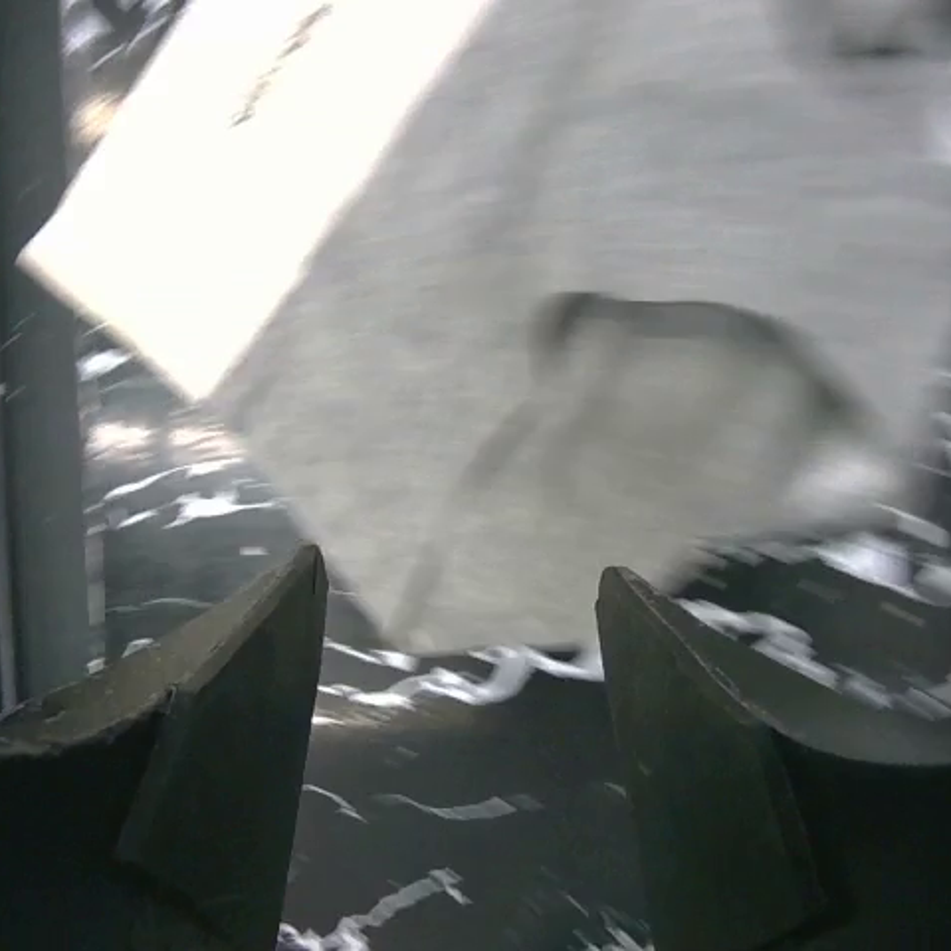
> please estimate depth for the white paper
24.4 cm
